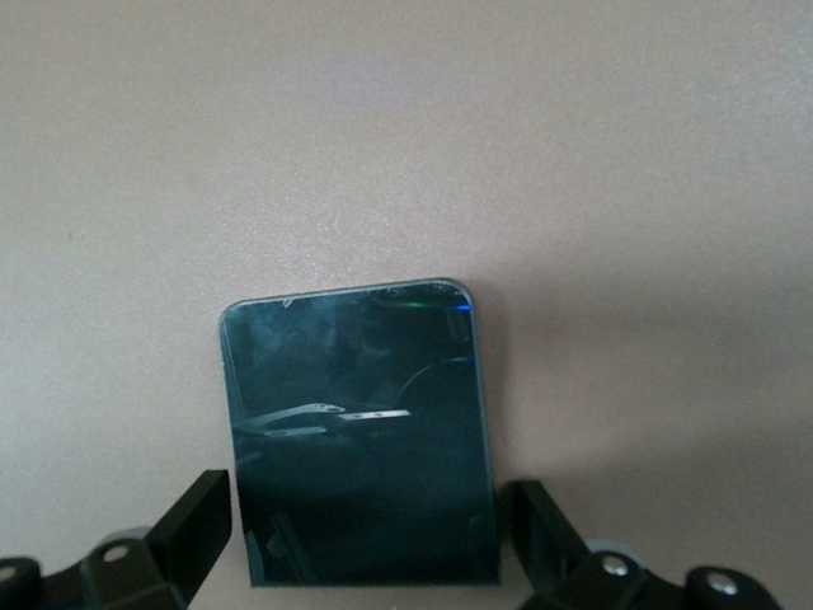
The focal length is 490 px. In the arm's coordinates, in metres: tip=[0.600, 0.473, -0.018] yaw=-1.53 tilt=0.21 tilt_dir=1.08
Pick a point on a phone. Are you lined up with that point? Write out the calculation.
Phone: pixel (358, 437)
Going straight down, the gripper lands at: (377, 485)
Offset right in the picture ≈ 0.003 m
Offset up in the picture ≈ 0.024 m
Picture right, in the arm's axes = (cos(yaw), sin(yaw)) = (cos(-1.53), sin(-1.53)) = (0.041, -0.999)
Picture up, in the arm's axes = (-sin(yaw), cos(yaw)) = (0.999, 0.041)
Move = offset right · picture right + offset up · picture up = 0.003 · (0.041, -0.999) + 0.024 · (0.999, 0.041) = (0.024, -0.002) m
Goal = tip + move = (0.600, 0.473) + (0.024, -0.002) = (0.624, 0.471) m
Distance to move = √(0.024² + (-0.002)²) = 0.024 m
Lined up (within 0.02 m)? 0.024 ≥ 0.02, so no
